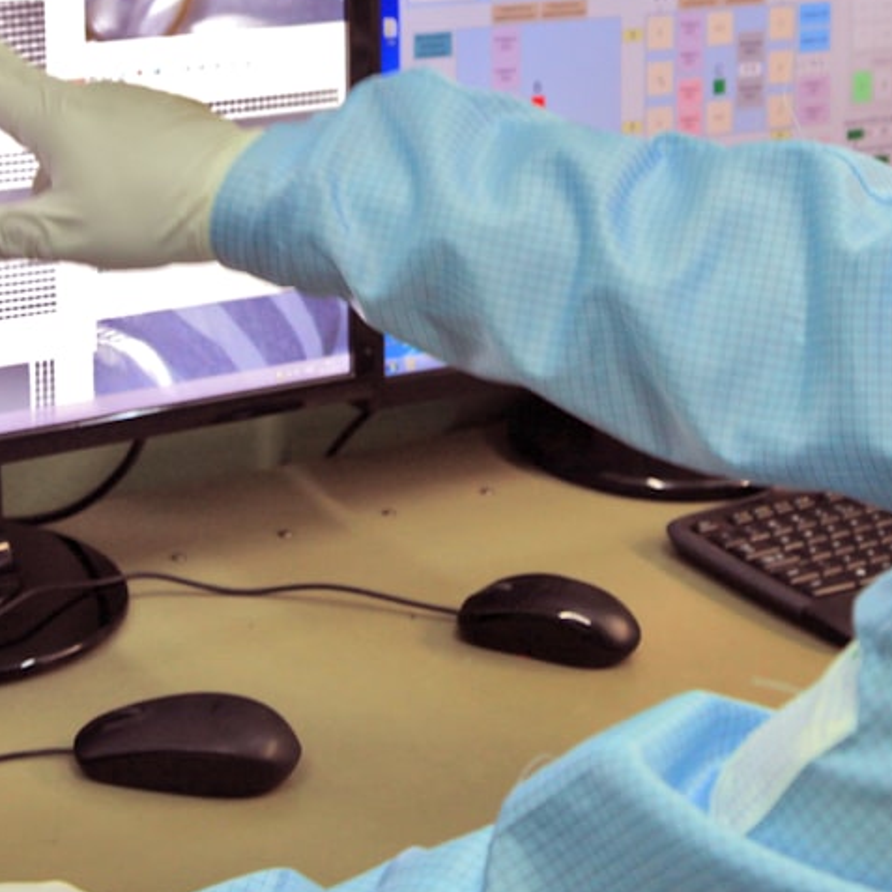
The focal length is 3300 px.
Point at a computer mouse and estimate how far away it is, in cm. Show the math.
Location: (191, 745)
Edge pixels: (75, 745), (300, 747)
Size in the image = sqrt((300 - 75)^2 + (747 - 745)^2) = 225 px
True size: about 11.3 cm
Distance from the camera = focal length * true size / size in the image = 3300 * 11.3 / 225 = 165.7 cm
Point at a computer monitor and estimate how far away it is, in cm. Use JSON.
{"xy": [690, 27], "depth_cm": 198.5}
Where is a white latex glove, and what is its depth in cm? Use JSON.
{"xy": [94, 167], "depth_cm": 158.8}
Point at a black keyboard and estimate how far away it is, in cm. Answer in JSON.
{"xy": [799, 552], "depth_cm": 188.8}
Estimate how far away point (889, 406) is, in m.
1.569
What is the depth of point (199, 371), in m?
1.839
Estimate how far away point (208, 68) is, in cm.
178.9
